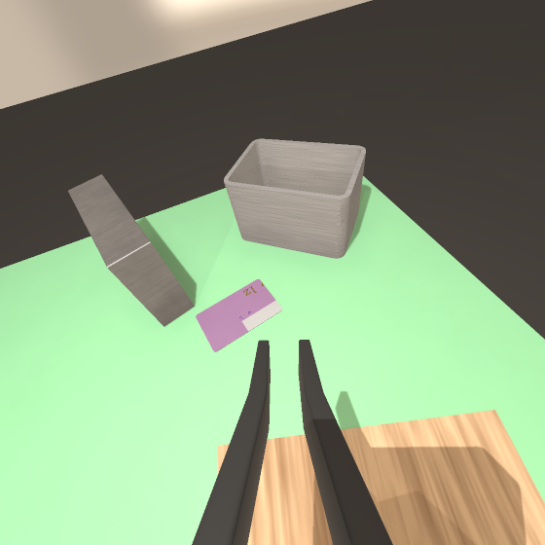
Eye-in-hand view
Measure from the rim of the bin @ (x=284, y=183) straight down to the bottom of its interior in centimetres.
8.5
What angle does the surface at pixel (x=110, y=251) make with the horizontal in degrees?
0
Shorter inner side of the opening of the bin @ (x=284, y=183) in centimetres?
8.6
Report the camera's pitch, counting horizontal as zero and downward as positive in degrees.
52
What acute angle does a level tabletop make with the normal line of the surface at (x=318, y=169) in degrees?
0
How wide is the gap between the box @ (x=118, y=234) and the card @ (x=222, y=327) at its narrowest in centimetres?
1.2
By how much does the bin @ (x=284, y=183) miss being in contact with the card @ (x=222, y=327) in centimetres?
5.5
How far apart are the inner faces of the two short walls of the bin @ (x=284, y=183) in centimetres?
13.3
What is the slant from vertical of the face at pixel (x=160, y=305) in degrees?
0
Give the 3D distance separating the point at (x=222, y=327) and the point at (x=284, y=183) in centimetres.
22.0
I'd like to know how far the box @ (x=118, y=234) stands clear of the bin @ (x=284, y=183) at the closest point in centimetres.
10.3
